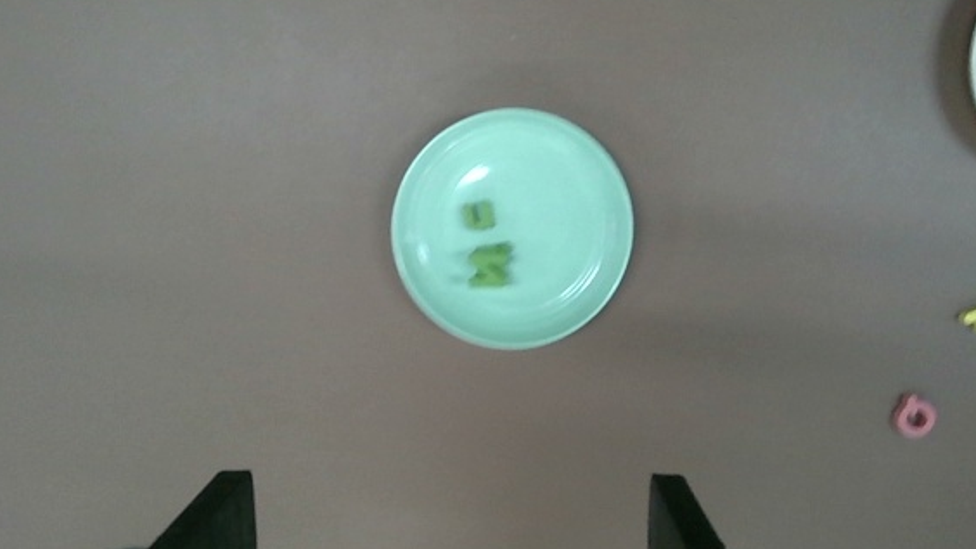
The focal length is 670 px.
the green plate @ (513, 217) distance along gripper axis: 17 in
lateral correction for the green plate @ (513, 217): Right by 1 in
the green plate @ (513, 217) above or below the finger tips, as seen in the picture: Above
